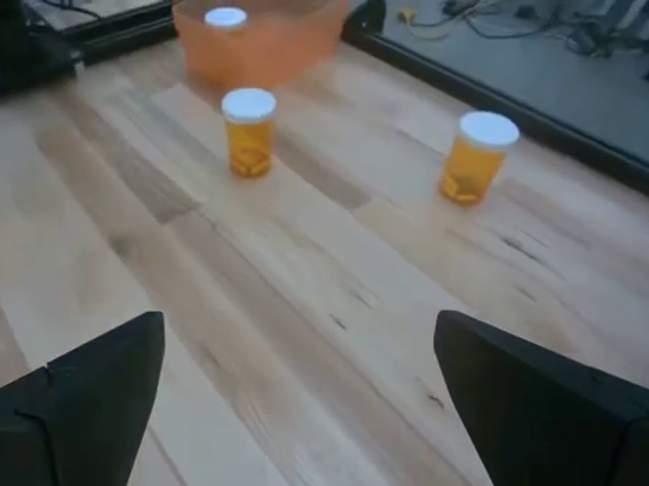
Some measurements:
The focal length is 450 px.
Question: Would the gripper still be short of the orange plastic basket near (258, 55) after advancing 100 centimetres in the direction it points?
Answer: No

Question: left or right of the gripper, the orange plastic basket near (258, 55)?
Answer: Left

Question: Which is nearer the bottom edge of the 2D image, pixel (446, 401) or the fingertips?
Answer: Pixel (446, 401)

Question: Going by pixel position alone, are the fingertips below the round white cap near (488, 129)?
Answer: Yes

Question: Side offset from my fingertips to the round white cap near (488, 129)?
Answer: 17.0 centimetres right

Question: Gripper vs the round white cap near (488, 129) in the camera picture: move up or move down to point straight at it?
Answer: Up

